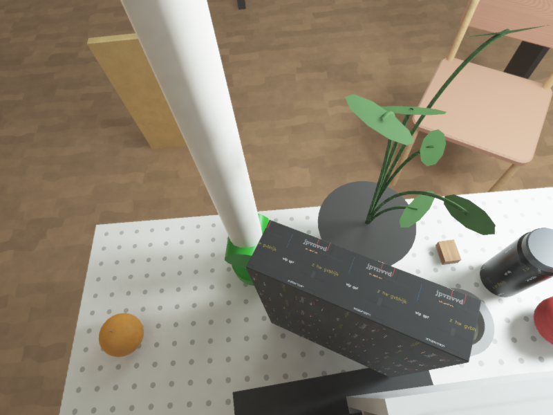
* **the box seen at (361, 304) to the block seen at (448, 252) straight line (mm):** 381
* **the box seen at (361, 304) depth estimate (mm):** 319
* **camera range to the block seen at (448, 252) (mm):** 626
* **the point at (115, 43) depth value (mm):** 1398
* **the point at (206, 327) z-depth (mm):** 613
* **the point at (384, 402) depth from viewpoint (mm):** 288
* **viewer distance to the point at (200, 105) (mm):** 266
